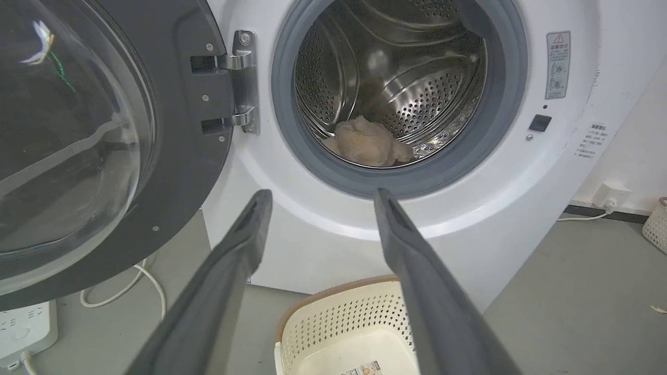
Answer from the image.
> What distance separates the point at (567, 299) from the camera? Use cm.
66.3 centimeters.
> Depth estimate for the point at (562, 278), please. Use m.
0.717 meters.
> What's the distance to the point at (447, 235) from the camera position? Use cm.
43.7 centimeters.
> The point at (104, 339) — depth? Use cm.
49.8 centimeters.
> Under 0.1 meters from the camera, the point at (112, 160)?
No.
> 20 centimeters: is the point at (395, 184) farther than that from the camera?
Yes.
